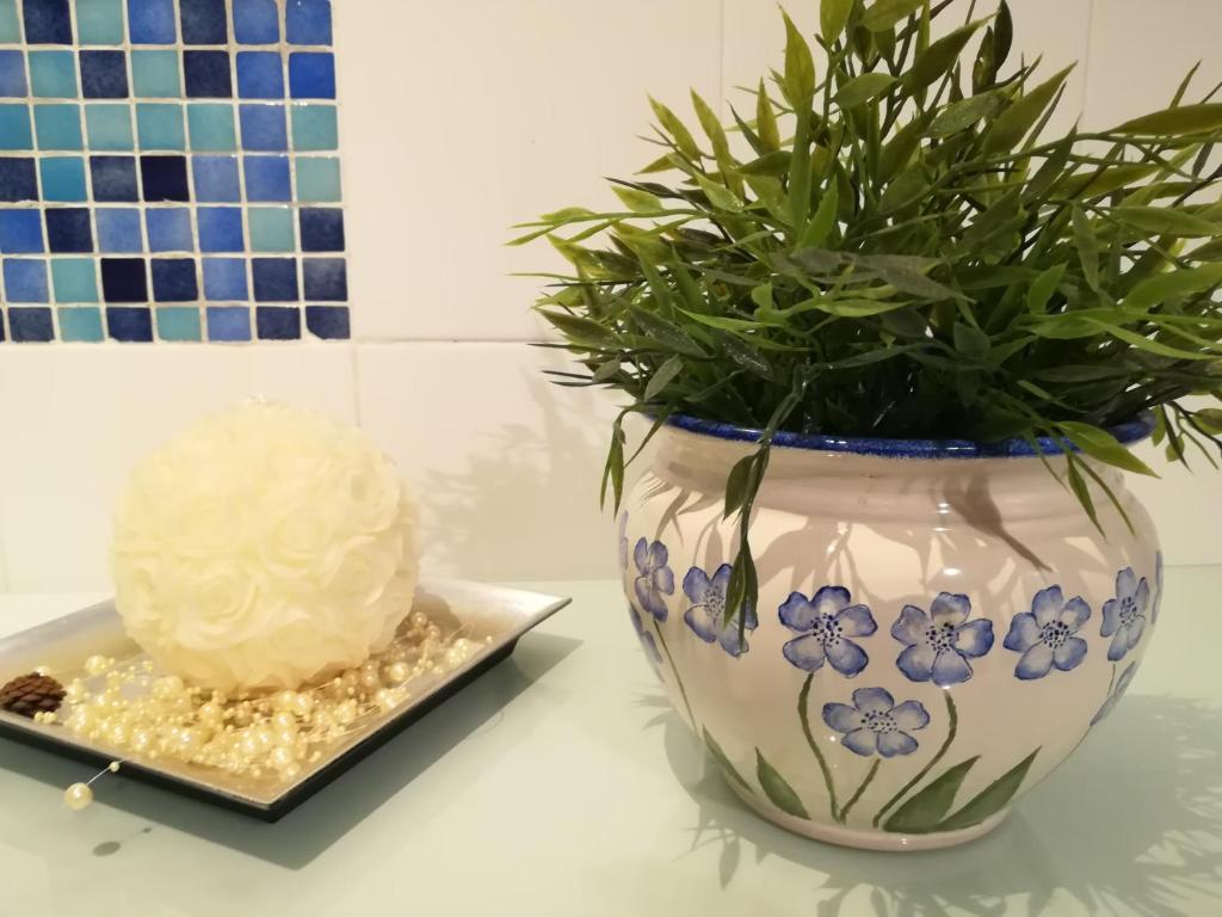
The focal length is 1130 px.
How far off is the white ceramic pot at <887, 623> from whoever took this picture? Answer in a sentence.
The distance between the lens and the white ceramic pot at <887, 623> is 0.391 m.
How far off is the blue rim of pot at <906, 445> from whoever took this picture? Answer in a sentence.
The distance between the lens and the blue rim of pot at <906, 445> is 0.390 m.
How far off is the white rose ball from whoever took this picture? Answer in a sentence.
The distance between the lens and the white rose ball is 0.514 m.
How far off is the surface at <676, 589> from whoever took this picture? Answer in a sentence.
The distance between the lens and the surface at <676, 589> is 0.434 m.
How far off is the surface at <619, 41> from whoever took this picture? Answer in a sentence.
The distance between the lens and the surface at <619, 41> is 0.732 m.
